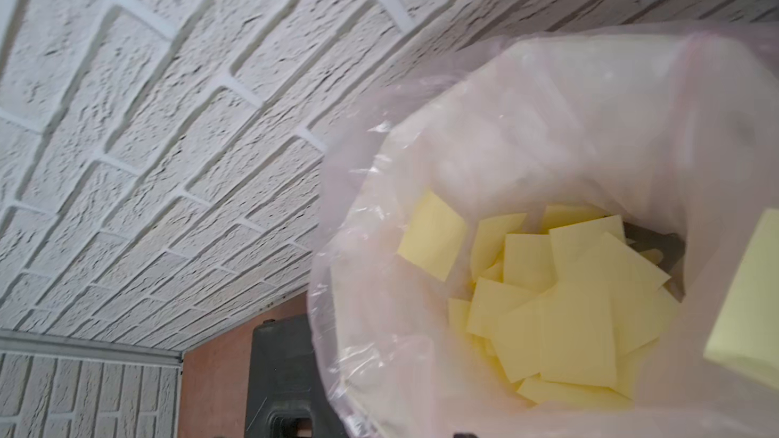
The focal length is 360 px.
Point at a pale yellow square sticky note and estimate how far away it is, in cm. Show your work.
Location: (530, 274)
Edge pixels: (529, 289), (531, 234)
Size in the image = sqrt((531 - 529)^2 + (289 - 234)^2) = 55 px
Physical size ≈ 4.6 cm
Depth = focal length * physical size / size in the image = 360 * 4.6 / 55 = 30.1 cm
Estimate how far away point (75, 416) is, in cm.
79.6
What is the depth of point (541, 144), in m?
0.24
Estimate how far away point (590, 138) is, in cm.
21.4
